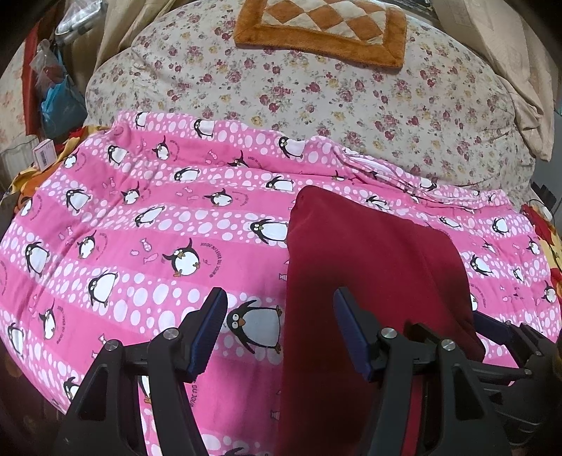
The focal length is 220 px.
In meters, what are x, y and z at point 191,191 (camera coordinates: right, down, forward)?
(-0.155, -0.075, 0.346)

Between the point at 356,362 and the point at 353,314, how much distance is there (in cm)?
2.2

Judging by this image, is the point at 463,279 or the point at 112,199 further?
the point at 112,199

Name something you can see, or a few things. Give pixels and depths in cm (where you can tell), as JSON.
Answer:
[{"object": "orange checkered cushion", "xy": [323, 25]}, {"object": "floral quilt", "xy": [316, 98], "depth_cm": 39.4}, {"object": "pink penguin blanket", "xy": [140, 228], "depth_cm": 26.5}]

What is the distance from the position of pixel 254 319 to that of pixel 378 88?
526mm

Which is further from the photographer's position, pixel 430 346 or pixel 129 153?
pixel 129 153

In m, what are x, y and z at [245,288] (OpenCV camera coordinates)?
(-0.037, 0.055, 0.216)

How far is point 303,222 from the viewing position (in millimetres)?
210

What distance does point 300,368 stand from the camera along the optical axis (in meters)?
0.121

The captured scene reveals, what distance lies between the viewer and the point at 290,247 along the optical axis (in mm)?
201

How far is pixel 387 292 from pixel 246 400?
0.146 m

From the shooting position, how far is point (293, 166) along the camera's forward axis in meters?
0.405

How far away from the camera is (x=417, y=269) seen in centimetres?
16.9

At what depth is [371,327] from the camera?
7.7 cm

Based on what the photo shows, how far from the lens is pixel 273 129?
16.00 inches

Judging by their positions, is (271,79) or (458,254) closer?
(458,254)

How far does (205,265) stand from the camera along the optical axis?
0.232 m

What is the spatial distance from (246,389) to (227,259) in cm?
14.4
